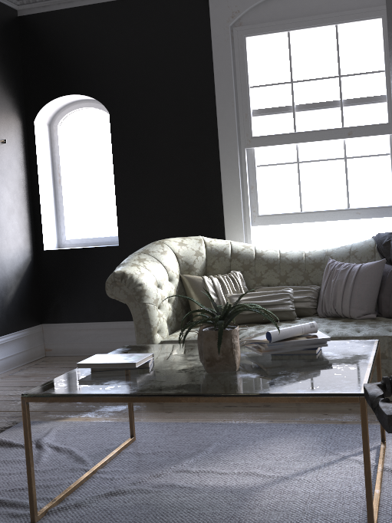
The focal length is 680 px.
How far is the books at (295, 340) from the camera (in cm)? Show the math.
Edges: (267, 344), (329, 336)
Physical size ≈ 31.1 cm
Size in the image = sqrt((329 - 267)^2 + (344 - 336)^2) = 63 px
Depth = focal length * physical size / size in the image = 680 * 31.1 / 63 = 335.7 cm
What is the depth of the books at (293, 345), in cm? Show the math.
Edges: (251, 347), (328, 340)
Physical size ≈ 38.8 cm
Size in the image = sqrt((328 - 251)^2 + (347 - 340)^2) = 77 px
Depth = focal length * physical size / size in the image = 680 * 38.8 / 77 = 342.6 cm
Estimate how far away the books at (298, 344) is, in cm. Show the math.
Edges: (263, 347), (330, 339)
Physical size ≈ 33.3 cm
Size in the image = sqrt((330 - 263)^2 + (347 - 339)^2) = 67 px
Depth = focal length * physical size / size in the image = 680 * 33.3 / 67 = 338.0 cm
